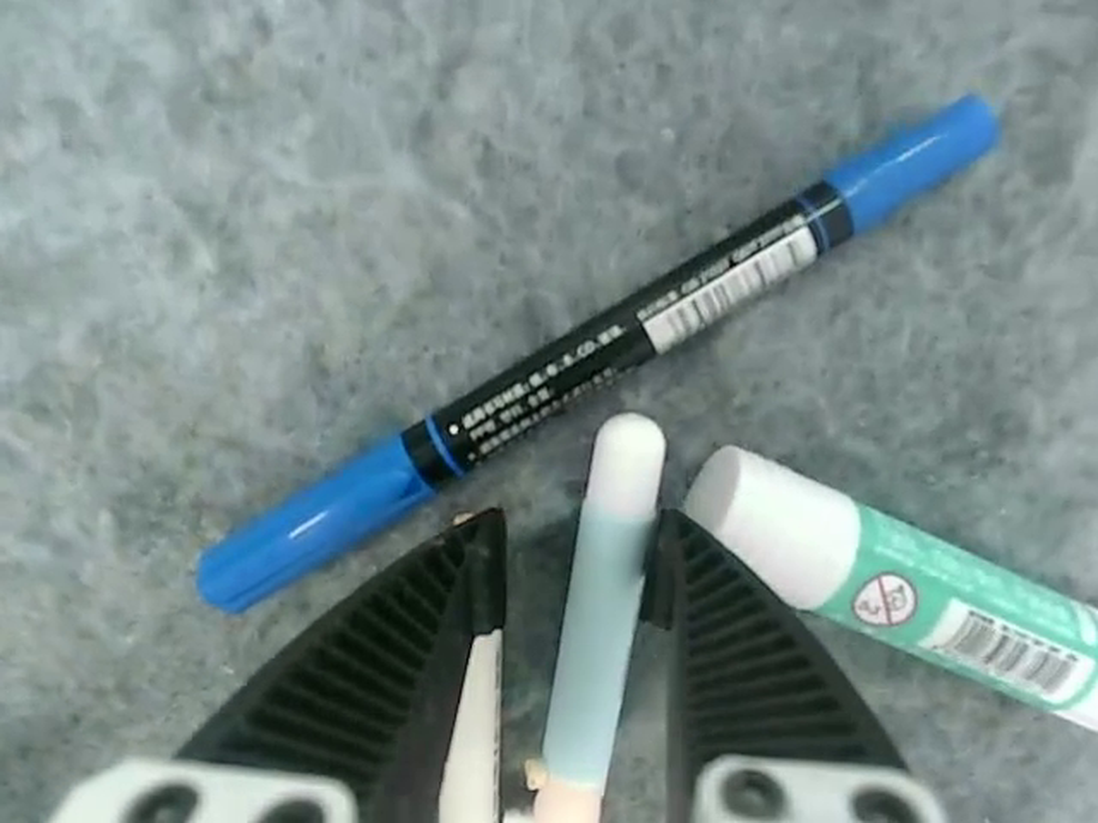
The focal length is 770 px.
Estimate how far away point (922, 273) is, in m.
0.126
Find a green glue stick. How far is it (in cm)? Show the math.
Pixel: (836, 558)
Opposite edges: (880, 639), (927, 533)
Span in pixels = √((927 - 880)² + (639 - 533)²) = 116 px
Real span ≈ 1.9 cm
Distance = focal length × real span / span in pixels = 770 × 1.9 / 116 = 12.6 cm
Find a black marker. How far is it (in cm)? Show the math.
Pixel: (390, 479)
Opposite edges: (203, 594), (991, 110)
Span in pixels = √((991 - 203)² + (594 - 110)²) = 925 px
Real span ≈ 14.0 cm
Distance = focal length × real span / span in pixels = 770 × 14.0 / 925 = 11.7 cm
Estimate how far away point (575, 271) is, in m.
0.123
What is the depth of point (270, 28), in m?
0.114
